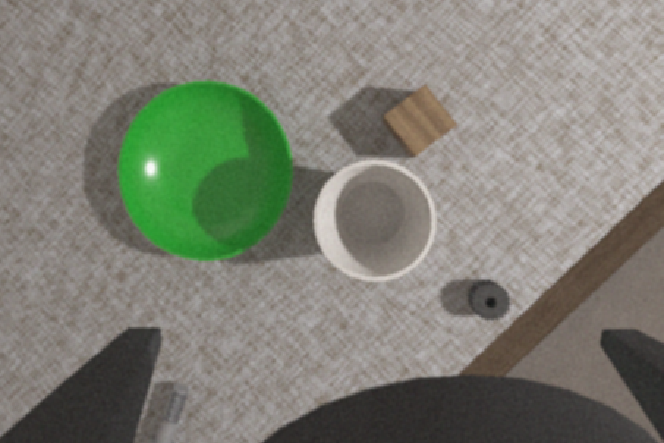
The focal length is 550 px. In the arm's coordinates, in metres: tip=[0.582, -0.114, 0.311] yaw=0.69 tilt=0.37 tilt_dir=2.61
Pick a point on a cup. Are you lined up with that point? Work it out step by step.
Cup: at (374, 220)
Going straight down, the gripper lands at: (367, 215)
Error right in the picture ≈ 0.006 m
Error up in the picture ≈ -0.005 m
Picture right, in the arm's axes = (cos(yaw), sin(yaw)) = (cos(0.69), sin(0.69)) = (0.771, 0.637)
Picture up, in the arm's axes = (-sin(yaw), cos(yaw)) = (-0.637, 0.771)
Move = error right × picture right + error up × picture up = 0.006 × (0.771, 0.637) + (-0.005) × (-0.637, 0.771) = (0.008, 0.000) m
Target = tip + move = (0.582, -0.114) + (0.008, 0.000) = (0.590, -0.114) m
Length of the move = √(0.008² + 0.000²) = 0.008 m
Lined up (within 0.02 m)? 0.008 < 0.02, so yes
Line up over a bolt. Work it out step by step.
Bolt: at (167, 426)
Going straight down, the gripper lands at: (367, 215)
Error right in the picture ≈ -0.178 m
Error up in the picture ≈ -0.191 m
Picture right, in the arm's axes = (cos(yaw), sin(yaw)) = (cos(0.69), sin(0.69)) = (0.771, 0.637)
Picture up, in the arm's axes = (-sin(yaw), cos(yaw)) = (-0.637, 0.771)
Move = error right × picture right + error up × picture up = -0.178 × (0.771, 0.637) + (-0.191) × (-0.637, 0.771) = (-0.016, -0.261) m
Target = tip + move = (0.582, -0.114) + (-0.016, -0.261) = (0.566, -0.375) m
Length of the move = √((-0.016)² + (-0.261)²) = 0.261 m
Already lined up (within 0.02 m)? 0.261 ≥ 0.02, so no
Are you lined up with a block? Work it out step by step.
Block: at (418, 121)
Going straight down, the gripper lands at: (367, 215)
Error right in the picture ≈ 0.041 m
Error up in the picture ≈ 0.079 m
Picture right, in the arm's axes = (cos(yaw), sin(yaw)) = (cos(0.69), sin(0.69)) = (0.771, 0.637)
Picture up, in the arm's axes = (-sin(yaw), cos(yaw)) = (-0.637, 0.771)
Move = error right × picture right + error up × picture up = 0.041 × (0.771, 0.637) + 0.079 × (-0.637, 0.771) = (-0.019, 0.087) m
Target = tip + move = (0.582, -0.114) + (-0.019, 0.087) = (0.563, -0.027) m
Length of the move = √((-0.019)² + 0.087²) = 0.089 m
Lined up (within 0.02 m)? 0.089 ≥ 0.02, so no
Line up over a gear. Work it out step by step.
Gear: at (493, 305)
Going straight down, the gripper lands at: (367, 215)
Error right in the picture ≈ 0.104 m
Error up in the picture ≈ -0.075 m
Picture right, in the arm's axes = (cos(yaw), sin(yaw)) = (cos(0.69), sin(0.69)) = (0.771, 0.637)
Picture up, in the arm's axes = (-sin(yaw), cos(yaw)) = (-0.637, 0.771)
Move = error right × picture right + error up × picture up = 0.104 × (0.771, 0.637) + (-0.075) × (-0.637, 0.771) = (0.128, 0.008) m
Target = tip + move = (0.582, -0.114) + (0.128, 0.008) = (0.710, -0.106) m
Length of the move = √(0.128² + 0.008²) = 0.128 m
Already lined up (within 0.02 m)? 0.128 ≥ 0.02, so no
